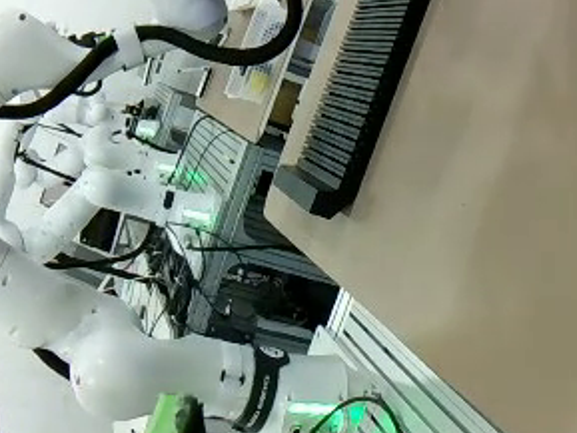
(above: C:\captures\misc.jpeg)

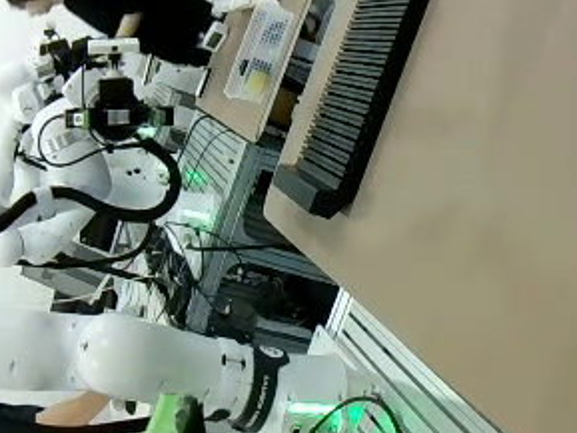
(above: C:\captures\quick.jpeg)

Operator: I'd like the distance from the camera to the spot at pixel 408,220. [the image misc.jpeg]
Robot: It's 28.2 in away.
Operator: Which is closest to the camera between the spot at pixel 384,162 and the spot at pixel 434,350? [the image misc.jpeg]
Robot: The spot at pixel 434,350, by the look of it.
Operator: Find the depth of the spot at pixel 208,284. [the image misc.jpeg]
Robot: It's 80.8 in away.
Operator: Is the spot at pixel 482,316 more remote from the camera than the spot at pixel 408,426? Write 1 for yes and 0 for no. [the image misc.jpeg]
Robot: 0
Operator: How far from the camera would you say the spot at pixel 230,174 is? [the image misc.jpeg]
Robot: Its depth is about 81.2 in.
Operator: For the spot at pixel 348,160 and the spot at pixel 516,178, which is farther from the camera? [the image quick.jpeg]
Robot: Looks like the spot at pixel 348,160.
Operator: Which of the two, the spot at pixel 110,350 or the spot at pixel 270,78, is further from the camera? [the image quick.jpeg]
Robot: The spot at pixel 270,78 is deeper.
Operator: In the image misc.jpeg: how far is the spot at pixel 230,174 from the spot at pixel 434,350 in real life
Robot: I get 59.1 in.
